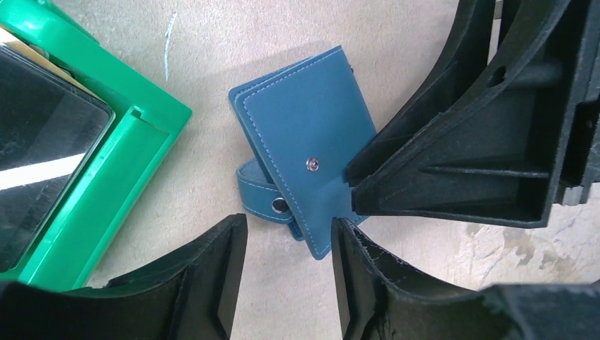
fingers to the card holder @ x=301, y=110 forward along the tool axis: 5.4 centimeters
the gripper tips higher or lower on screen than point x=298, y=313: Higher
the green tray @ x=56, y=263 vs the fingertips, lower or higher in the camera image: Lower
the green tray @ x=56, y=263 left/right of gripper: Left
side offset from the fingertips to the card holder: Right by 0.6 centimeters
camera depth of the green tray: 12.7 centimeters
